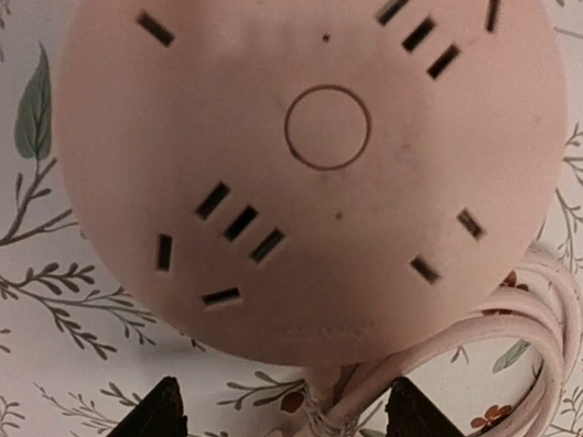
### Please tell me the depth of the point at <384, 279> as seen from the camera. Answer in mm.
69 mm

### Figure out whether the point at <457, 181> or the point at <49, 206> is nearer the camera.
The point at <457, 181>

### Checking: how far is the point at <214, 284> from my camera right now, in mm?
69 mm

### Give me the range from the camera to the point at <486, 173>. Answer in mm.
64 mm

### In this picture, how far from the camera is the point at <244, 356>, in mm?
74 mm

